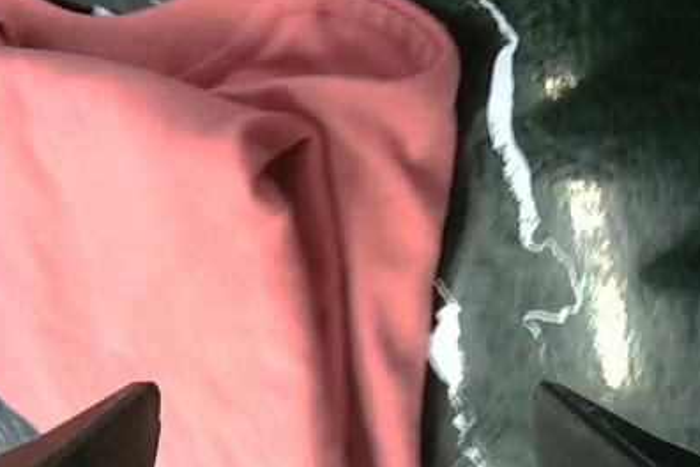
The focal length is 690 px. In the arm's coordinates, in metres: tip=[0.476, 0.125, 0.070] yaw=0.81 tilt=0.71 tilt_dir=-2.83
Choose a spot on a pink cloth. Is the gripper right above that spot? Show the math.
Pink cloth: pixel (186, 193)
Where the gripper would land: (473, 290)
Offset right in the picture ≈ -0.064 m
Offset up in the picture ≈ 0.026 m
Picture right, in the arm's axes = (cos(yaw), sin(yaw)) = (cos(0.81), sin(0.81)) = (0.689, 0.724)
Picture up, in the arm's axes = (-sin(yaw), cos(yaw)) = (-0.724, 0.689)
Move = offset right · picture right + offset up · picture up = -0.064 · (0.689, 0.724) + 0.026 · (-0.724, 0.689) = (-0.063, -0.028) m
New position = tip + move = (0.476, 0.125) + (-0.063, -0.028) = (0.413, 0.097) m
Length of the move = √((-0.063)² + (-0.028)²) = 0.069 m
Lined up (within 0.02 m)? 0.069 ≥ 0.02, so no
